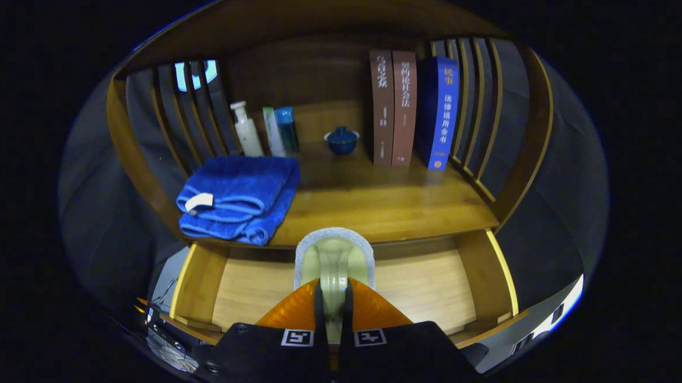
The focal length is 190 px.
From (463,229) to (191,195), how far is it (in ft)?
1.34

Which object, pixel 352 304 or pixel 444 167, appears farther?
pixel 444 167

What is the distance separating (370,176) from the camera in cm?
34.5

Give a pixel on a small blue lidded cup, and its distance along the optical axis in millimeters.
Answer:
(342,140), 378 millimeters

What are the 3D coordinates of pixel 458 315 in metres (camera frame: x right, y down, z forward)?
(0.206, 0.238, 0.208)

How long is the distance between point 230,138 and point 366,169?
0.36 meters

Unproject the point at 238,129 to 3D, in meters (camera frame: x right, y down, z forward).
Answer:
(-0.215, -0.157, 0.342)

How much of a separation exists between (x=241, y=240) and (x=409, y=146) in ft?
1.10

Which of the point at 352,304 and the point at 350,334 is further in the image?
the point at 352,304

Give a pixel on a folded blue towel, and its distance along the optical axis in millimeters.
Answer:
[239,199], 229 millimeters

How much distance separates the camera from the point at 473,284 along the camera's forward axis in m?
0.24

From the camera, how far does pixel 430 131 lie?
316mm

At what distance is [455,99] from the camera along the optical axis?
0.24 m

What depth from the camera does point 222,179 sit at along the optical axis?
27.1 cm

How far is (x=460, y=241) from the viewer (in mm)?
314

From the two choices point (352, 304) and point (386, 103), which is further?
point (386, 103)

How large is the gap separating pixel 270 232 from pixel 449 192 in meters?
0.29

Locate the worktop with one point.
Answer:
(378, 202)

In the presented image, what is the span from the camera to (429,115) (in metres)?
0.30

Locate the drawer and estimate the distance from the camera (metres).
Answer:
(424,289), 0.265 metres

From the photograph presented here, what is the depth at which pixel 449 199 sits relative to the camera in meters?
0.28
